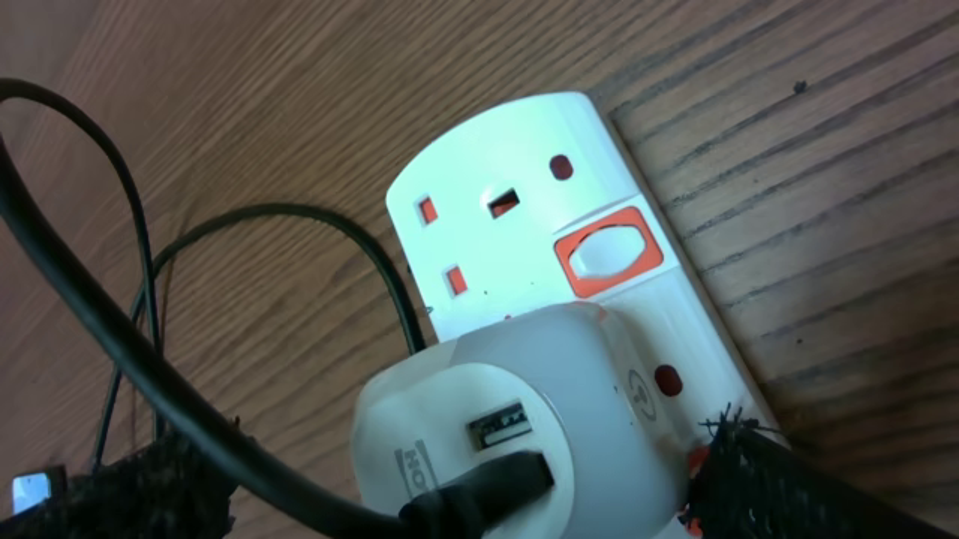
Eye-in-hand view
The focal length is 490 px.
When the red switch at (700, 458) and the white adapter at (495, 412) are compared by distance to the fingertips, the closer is the white adapter.
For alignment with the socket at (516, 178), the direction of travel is right.
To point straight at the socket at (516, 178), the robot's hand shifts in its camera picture up.
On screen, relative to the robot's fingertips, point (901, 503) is lower.
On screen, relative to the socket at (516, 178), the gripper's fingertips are lower.
